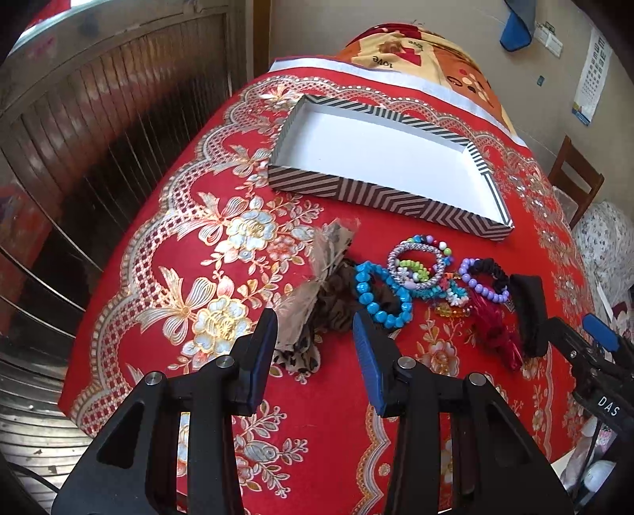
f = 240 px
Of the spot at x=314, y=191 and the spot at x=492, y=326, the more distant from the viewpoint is the spot at x=314, y=191.
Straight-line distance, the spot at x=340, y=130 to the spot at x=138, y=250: 341 millimetres.
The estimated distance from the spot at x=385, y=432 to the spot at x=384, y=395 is 141 millimetres.
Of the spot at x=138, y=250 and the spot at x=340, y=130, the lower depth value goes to the spot at x=138, y=250.
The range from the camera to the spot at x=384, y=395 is 67 millimetres.
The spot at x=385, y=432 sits 160 millimetres from the camera.
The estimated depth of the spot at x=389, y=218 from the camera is 271 millimetres.
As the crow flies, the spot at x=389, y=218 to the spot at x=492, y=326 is 166 millimetres.
